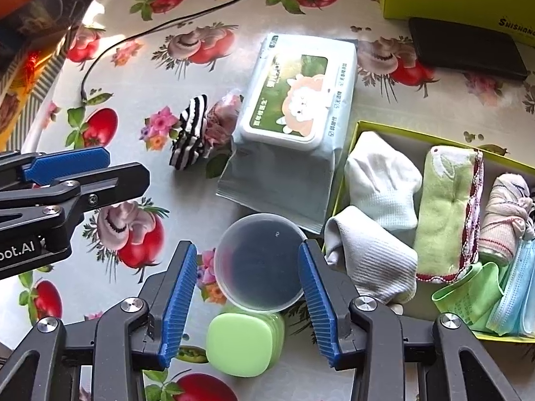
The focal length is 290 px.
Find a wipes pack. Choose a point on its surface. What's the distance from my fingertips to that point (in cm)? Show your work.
Where the fingertips would meet: pixel (247, 253), depth ≈ 12.9 cm
Wipes pack: pixel (289, 133), depth ≈ 21.1 cm
Ahead = object depth - fingertip depth = 21.1 - 12.9 = 8.2 cm
Right of the fingertips ≈ 3.1 cm
Down from the fingertips ≈ -6.5 cm
Straight-line distance = √(ahead² + right² + down²) = √(8.2² + 3.1² + (-6.5)²) = 10.9 cm
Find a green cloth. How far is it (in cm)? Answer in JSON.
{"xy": [448, 170], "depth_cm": 19.6}
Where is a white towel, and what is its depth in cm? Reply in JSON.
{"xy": [379, 264], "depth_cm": 17.9}
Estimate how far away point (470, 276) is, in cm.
15.9
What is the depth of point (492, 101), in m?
0.233
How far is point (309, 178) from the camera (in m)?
0.216
